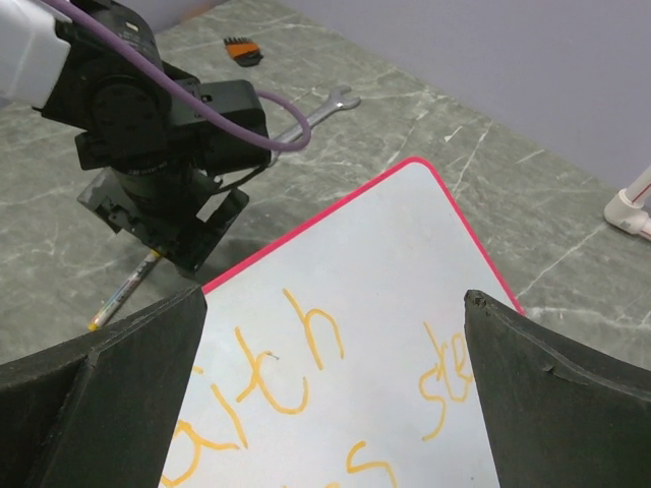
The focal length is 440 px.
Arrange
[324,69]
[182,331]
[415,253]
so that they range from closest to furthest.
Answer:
[182,331]
[415,253]
[324,69]

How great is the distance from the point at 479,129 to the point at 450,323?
403 mm

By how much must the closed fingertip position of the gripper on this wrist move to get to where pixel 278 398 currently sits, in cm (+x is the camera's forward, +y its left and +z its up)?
(16.8, 3.5, -9.2)

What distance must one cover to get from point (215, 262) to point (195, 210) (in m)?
0.122

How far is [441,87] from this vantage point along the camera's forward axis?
28.66 inches

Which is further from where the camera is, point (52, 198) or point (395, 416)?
point (52, 198)

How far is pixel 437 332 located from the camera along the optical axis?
390mm

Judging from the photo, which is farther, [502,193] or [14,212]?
[502,193]

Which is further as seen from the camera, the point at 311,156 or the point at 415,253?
the point at 311,156

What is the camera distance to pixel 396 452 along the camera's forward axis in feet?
1.135

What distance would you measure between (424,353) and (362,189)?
15.3 cm

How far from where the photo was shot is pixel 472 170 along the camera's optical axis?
0.633 meters

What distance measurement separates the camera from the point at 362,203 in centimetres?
38.6

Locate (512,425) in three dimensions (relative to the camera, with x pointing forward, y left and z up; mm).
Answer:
(102, -44, -43)

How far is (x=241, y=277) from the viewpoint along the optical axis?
0.326m

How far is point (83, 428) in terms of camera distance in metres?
0.086

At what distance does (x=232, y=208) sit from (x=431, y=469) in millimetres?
304

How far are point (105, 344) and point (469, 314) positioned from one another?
103 millimetres

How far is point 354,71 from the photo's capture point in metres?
0.740

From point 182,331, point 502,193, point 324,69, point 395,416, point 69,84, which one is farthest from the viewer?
point 324,69

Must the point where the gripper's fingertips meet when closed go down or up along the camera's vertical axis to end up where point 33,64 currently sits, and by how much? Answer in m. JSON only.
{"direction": "up", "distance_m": 0.114}

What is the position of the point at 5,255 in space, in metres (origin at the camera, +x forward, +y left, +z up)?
(0.512, 0.360, -0.013)

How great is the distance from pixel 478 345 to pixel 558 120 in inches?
24.35

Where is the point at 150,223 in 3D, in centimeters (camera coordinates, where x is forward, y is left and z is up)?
(41.0, 15.9, 1.9)

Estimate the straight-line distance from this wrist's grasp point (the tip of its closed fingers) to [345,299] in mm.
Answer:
211

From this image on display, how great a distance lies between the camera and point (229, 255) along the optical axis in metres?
0.530

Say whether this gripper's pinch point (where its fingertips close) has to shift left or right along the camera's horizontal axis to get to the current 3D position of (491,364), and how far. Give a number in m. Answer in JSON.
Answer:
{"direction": "right", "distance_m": 0.043}
